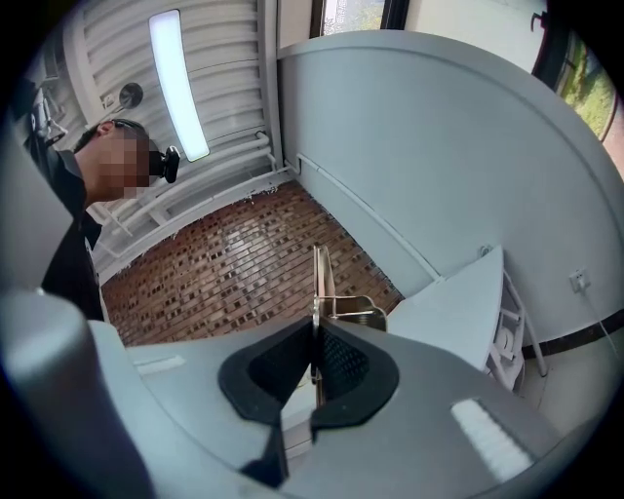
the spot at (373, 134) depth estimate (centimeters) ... 65
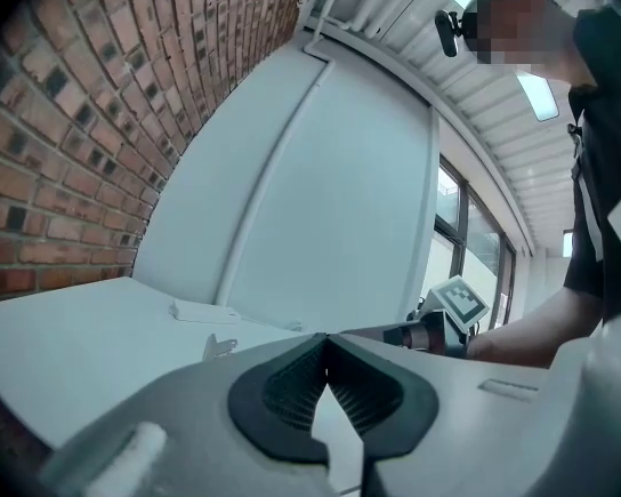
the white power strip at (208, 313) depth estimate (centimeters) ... 48
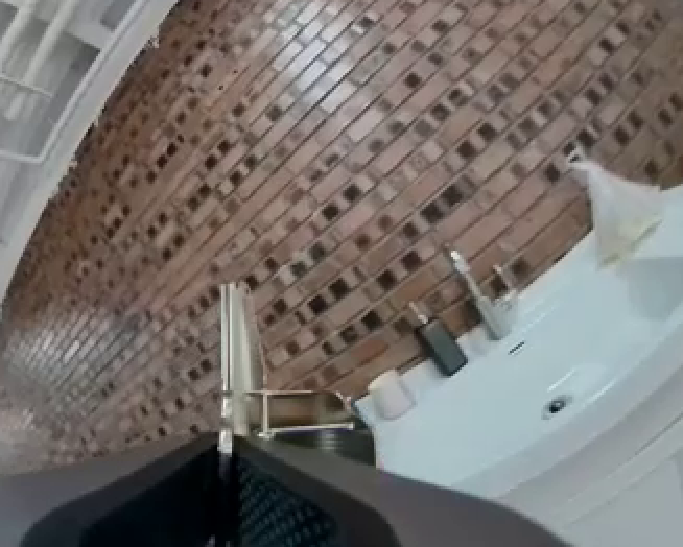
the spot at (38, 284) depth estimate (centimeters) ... 123
